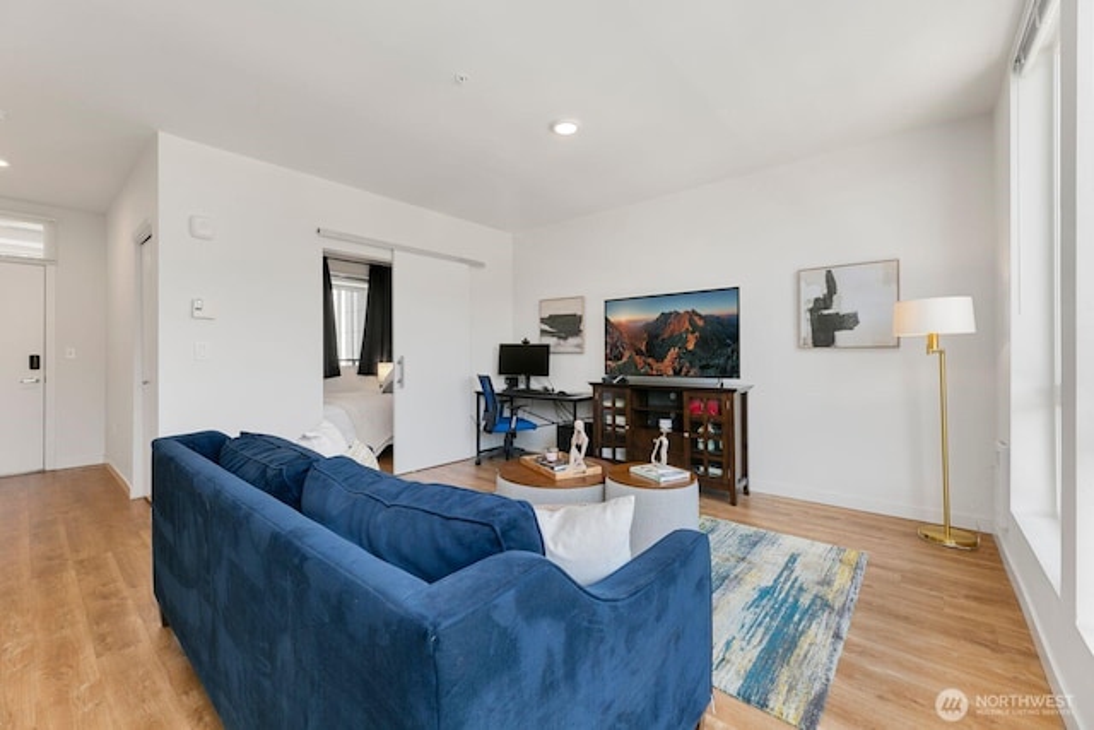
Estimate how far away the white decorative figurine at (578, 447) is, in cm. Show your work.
Edge pixels: (581, 420), (575, 467)
Physical size ≈ 28.0 cm
Apparent size = sqrt((581 - 575)^2 + (467 - 420)^2) = 47 px
Focal length ≈ 480 px
Depth = focal length * physical size / apparent size = 480 * 28.0 / 47 = 286.0 cm
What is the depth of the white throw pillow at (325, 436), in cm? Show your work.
Edge pixels: (305, 432), (348, 453)
Physical size ≈ 21.7 cm
Apparent size = sqrt((348 - 305)^2 + (453 - 432)^2) = 48 px
Depth = focal length * physical size / apparent size = 480 * 21.7 / 48 = 217.0 cm
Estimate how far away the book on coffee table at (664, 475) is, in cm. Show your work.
Edge pixels: (629, 470), (690, 477)
Physical size ≈ 33.4 cm
Apparent size = sqrt((690 - 629)^2 + (477 - 470)^2) = 61 px
Depth = focal length * physical size / apparent size = 480 * 33.4 / 61 = 262.8 cm
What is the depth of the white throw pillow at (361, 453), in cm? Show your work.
Edge pixels: (347, 450), (380, 469)
Physical size ≈ 18.5 cm
Apparent size = sqrt((380 - 347)^2 + (469 - 450)^2) = 38 px
Depth = focal length * physical size / apparent size = 480 * 18.5 / 38 = 233.7 cm
